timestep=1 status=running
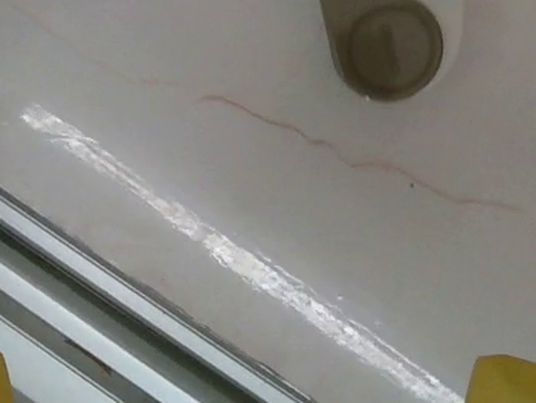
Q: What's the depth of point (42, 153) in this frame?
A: The camera sees point (42, 153) at a depth of 189 mm.
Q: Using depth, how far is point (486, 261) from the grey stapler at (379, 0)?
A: Straight-line distance, point (486, 261) to the grey stapler at (379, 0): 81 mm.
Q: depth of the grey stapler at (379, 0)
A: The depth of the grey stapler at (379, 0) is 148 mm.
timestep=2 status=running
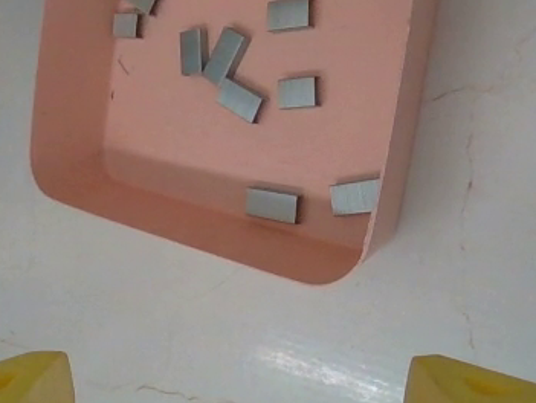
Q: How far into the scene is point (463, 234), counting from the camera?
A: Seen from the camera, point (463, 234) lies at a depth of 224 mm.
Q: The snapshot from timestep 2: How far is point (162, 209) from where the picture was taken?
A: Looking through the camera, point (162, 209) is about 276 mm away.
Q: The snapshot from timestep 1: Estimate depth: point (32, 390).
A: The range from the camera to point (32, 390) is 208 mm.
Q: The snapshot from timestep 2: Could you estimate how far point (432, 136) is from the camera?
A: By my estimate, point (432, 136) is 227 mm from the camera.
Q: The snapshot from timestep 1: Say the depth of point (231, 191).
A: By my estimate, point (231, 191) is 183 mm from the camera.
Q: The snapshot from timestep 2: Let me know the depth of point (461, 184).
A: Point (461, 184) sits 223 mm from the camera.
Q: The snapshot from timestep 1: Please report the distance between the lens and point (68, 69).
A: Along the camera's viewing axis, point (68, 69) is 182 mm out.
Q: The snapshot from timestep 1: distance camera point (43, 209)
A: The distance between the lens and point (43, 209) is 193 mm.
